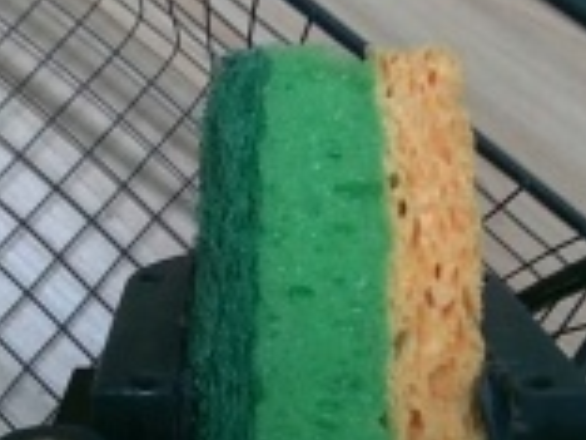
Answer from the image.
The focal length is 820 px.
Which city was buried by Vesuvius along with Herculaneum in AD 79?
Pompeii was buried by the eruption of Vesuvius in AD 79.
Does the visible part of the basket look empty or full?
Empty
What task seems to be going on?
A gripper seems to be moving sponges into or out of a wire basket.
I want to know how far pixel (467, 24) is from the camera. Answer in cm. Roughly is fine. Reply in plain English.
About 25 centimeters from the camera.
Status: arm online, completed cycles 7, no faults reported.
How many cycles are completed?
The arm has completed 7 cycles.
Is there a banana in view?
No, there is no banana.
So how far away from us is the sponge at (339, 385) in this picture? Answer in cm. Roughly is fine. Reply in plain English.
Roughly 7 centimeters.
What's the depth of pixel (58, 268) in this frame? Answer in cm. Roughly is fine. Reply in plain English.
Around 21 centimeters.
